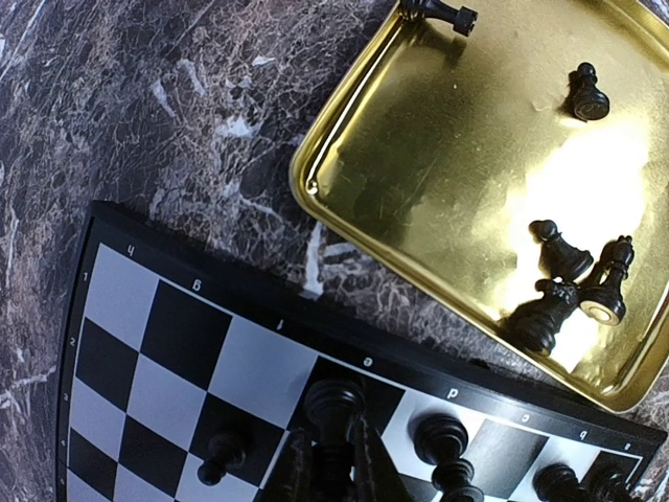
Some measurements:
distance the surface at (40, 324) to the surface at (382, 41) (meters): 0.213
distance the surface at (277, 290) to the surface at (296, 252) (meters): 0.020
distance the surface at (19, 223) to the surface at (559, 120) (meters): 0.270
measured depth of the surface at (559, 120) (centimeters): 11.6
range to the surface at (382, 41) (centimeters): 11.4
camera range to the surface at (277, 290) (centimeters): 11.7
